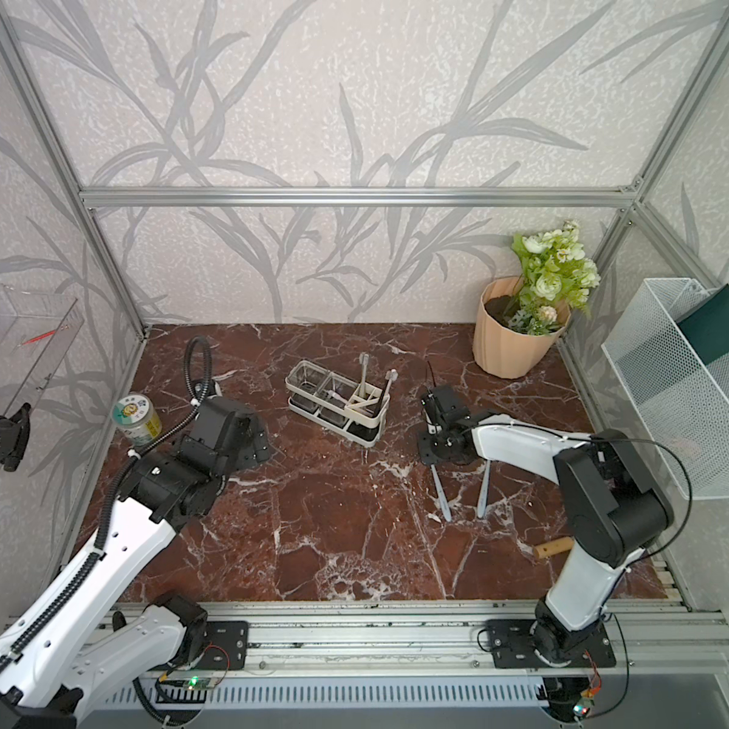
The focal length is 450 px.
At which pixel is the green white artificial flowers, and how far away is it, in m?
(559, 280), 0.934 m
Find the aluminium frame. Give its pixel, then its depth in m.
(646, 226), 0.948 m
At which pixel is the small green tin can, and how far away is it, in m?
(135, 416), 0.951 m
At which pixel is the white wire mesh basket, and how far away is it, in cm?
(725, 432), 62.8 cm
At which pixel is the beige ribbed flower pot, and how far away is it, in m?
(501, 349), 1.025 m
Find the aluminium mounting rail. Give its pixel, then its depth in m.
(436, 640), 0.765 m
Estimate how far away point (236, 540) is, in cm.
86.6
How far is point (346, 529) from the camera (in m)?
0.879
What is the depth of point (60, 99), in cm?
82.6
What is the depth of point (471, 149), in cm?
90.9
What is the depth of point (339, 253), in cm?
110.6
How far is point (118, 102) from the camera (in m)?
0.835
